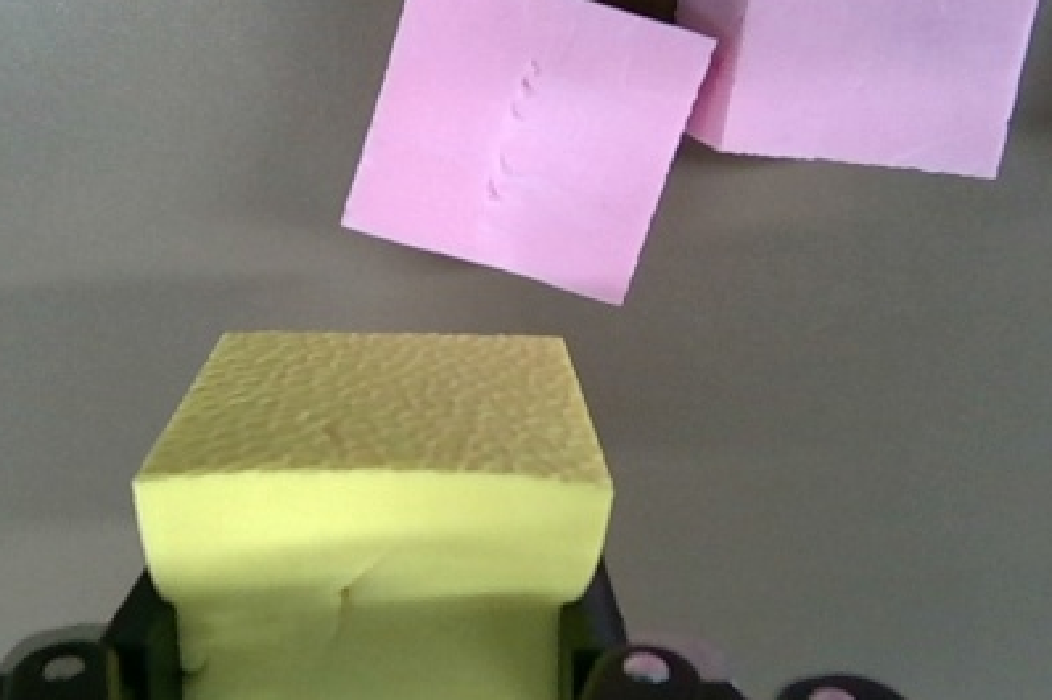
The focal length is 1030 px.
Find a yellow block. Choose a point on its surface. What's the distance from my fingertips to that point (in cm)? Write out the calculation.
Where the fingertips would meet: at (380, 615), depth ≈ 16.4 cm
Yellow block: at (374, 508), depth ≈ 13.0 cm
Forward = object depth − fingertip depth = 13.0 − 16.4 = -3.4 cm
Right of the fingertips ≈ 0.1 cm
Down from the fingertips ≈ -2.7 cm
Total distance = √(forward² + right² + down²) = √((-3.4)² + 0.1² + (-2.7)²) = 4.3 cm
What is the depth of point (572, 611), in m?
0.132
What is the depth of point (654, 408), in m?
0.291
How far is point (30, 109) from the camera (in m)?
0.269
